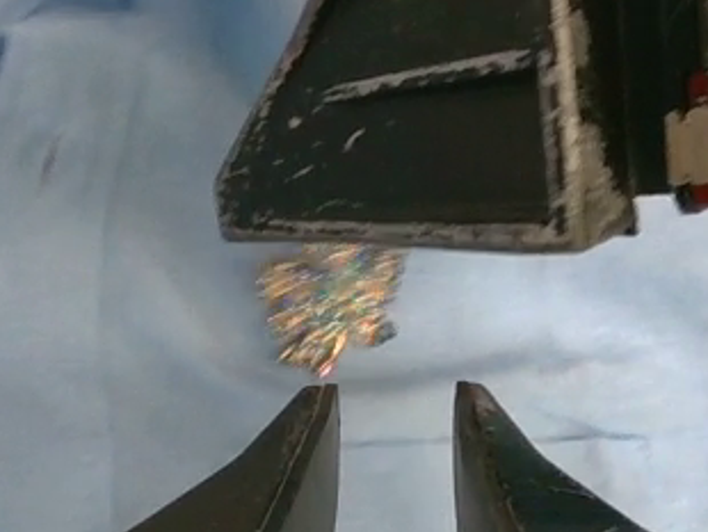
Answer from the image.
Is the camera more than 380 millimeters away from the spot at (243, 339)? no
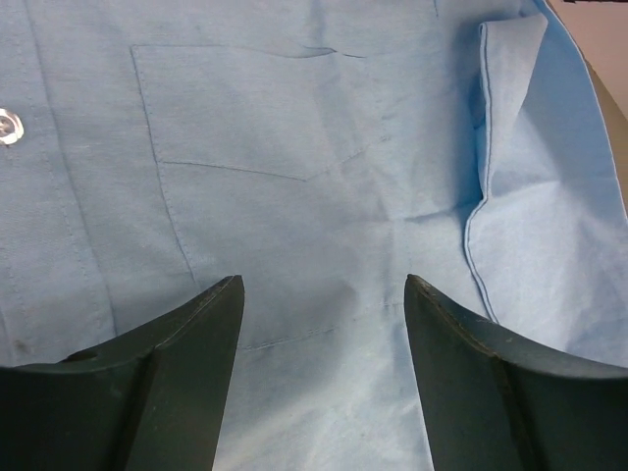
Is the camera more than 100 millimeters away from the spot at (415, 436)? yes
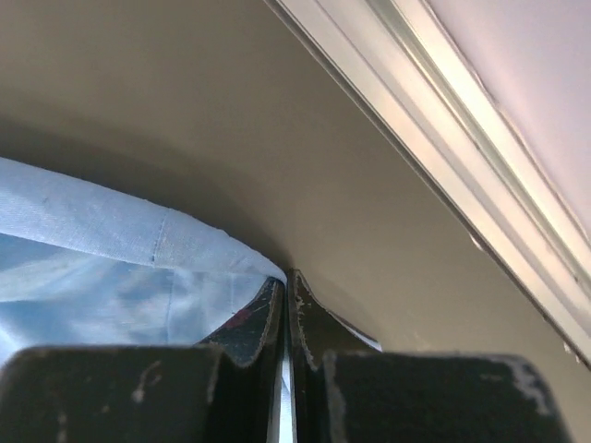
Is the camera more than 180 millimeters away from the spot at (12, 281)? no
